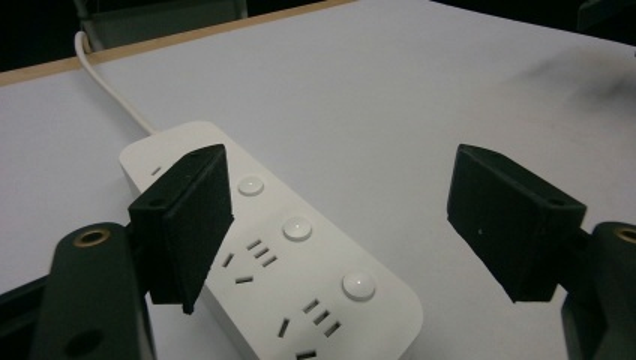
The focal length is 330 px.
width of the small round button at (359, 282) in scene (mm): 14
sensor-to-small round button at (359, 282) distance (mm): 147
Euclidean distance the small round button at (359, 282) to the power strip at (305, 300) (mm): 26
